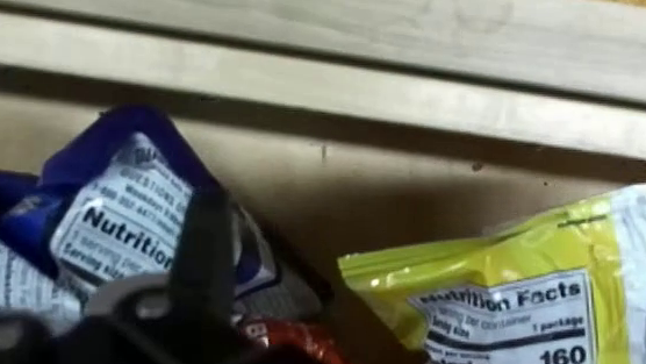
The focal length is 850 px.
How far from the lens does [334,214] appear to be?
0.29 metres

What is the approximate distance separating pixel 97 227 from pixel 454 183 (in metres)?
0.14

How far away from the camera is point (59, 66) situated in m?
0.18

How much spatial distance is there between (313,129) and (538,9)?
4.62 inches

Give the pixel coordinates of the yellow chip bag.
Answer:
(615, 258)

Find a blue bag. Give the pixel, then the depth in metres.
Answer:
[133,211], 0.199 metres

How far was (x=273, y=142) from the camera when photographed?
286 mm

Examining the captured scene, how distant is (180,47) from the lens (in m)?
0.18

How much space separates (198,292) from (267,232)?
17.3 centimetres

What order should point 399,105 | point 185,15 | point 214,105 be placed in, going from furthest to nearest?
point 214,105, point 399,105, point 185,15

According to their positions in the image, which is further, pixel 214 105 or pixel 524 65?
pixel 214 105

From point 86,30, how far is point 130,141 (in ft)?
0.12

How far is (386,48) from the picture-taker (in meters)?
0.18

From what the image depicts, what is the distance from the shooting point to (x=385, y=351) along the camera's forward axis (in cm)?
29.3

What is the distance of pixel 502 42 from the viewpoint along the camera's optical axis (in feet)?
0.60

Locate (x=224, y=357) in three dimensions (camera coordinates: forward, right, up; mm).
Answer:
(98, -11, -20)

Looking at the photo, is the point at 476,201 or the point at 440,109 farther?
the point at 476,201

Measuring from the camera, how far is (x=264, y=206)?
288mm

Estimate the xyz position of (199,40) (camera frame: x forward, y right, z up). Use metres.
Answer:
(0.183, -0.027, 0.031)
